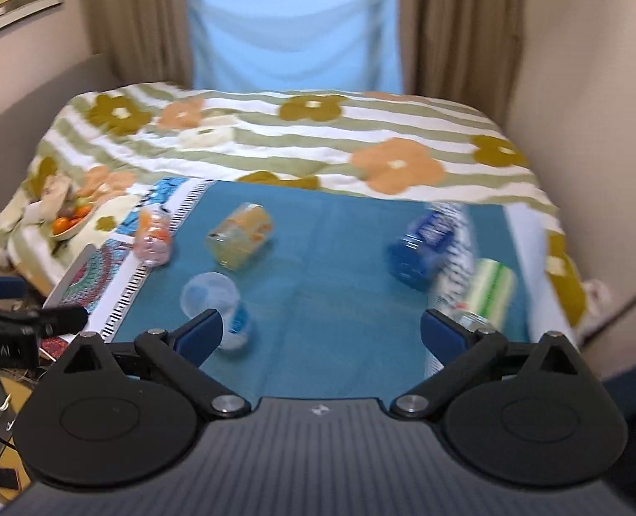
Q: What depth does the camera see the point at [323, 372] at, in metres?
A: The point at [323, 372] sits about 0.323 m away.
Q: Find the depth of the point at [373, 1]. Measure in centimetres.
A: About 111.6 cm.
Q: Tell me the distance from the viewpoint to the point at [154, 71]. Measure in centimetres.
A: I'd say 132.0 cm.
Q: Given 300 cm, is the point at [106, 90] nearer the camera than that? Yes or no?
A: yes
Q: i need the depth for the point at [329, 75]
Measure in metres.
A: Roughly 1.442 m.
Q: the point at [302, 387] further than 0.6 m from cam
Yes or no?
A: no
